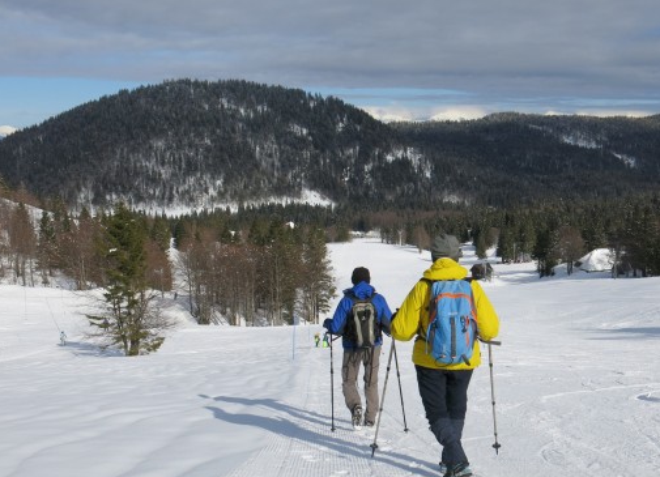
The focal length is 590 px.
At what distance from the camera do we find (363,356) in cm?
762

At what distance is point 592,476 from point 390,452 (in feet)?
7.00

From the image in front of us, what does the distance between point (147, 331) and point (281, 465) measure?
92.6 ft

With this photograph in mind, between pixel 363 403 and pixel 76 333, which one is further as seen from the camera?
pixel 76 333

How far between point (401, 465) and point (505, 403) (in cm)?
370

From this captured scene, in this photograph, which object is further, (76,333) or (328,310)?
(328,310)

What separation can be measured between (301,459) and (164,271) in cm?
6817

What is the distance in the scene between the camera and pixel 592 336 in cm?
2528

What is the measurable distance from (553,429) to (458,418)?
247 centimetres

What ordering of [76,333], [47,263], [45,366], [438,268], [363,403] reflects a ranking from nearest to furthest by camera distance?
[438,268] → [363,403] → [45,366] → [76,333] → [47,263]

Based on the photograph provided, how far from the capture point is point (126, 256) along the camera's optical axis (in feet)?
108

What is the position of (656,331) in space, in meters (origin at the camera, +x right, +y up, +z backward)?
(15.56, -4.42, -27.23)

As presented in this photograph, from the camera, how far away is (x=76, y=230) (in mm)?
74804

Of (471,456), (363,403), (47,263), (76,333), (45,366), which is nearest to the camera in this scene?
(471,456)

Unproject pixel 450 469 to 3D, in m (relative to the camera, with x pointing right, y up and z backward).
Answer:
(1.08, -2.08, -5.17)

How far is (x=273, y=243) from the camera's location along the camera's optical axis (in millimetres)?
60615

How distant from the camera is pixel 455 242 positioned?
207 inches

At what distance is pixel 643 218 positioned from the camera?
75.2 m

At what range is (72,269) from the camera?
76878mm

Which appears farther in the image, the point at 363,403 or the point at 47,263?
the point at 47,263

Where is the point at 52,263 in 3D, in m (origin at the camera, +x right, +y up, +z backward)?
(-36.80, -3.37, -79.35)

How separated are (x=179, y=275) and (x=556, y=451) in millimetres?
70976

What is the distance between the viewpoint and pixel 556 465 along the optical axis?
5519mm
